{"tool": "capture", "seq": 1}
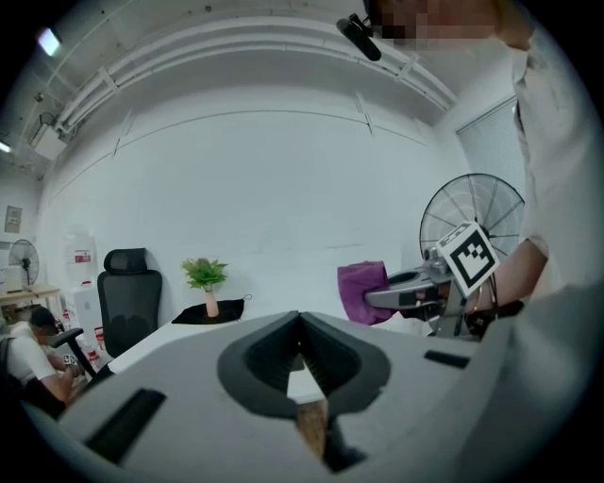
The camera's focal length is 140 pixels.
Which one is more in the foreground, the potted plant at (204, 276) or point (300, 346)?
Point (300, 346).
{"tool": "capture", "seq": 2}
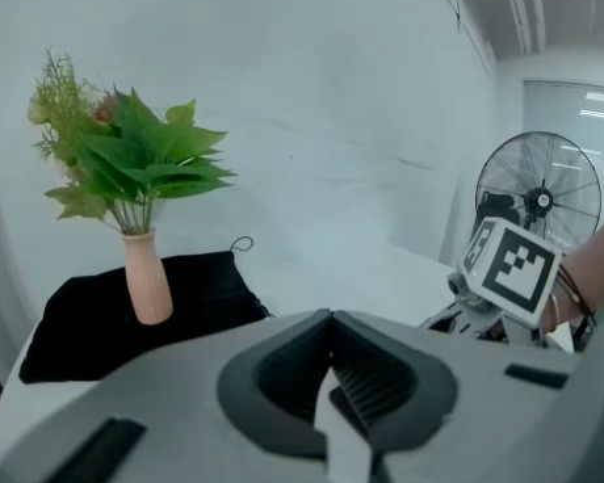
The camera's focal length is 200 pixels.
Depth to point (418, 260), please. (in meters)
0.545 meters.
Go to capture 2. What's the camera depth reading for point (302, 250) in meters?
0.519 meters.
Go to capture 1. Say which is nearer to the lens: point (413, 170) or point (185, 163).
Point (185, 163).
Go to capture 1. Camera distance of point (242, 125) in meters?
0.846 meters.
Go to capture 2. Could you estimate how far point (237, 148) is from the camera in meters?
0.356 meters.
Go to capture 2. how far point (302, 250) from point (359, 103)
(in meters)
0.432 meters.
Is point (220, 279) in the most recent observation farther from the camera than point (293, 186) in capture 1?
No.
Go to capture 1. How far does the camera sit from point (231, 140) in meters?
0.824 meters.
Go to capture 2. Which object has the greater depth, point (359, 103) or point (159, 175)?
Point (359, 103).
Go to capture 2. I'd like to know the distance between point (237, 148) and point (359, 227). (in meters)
0.417 meters.
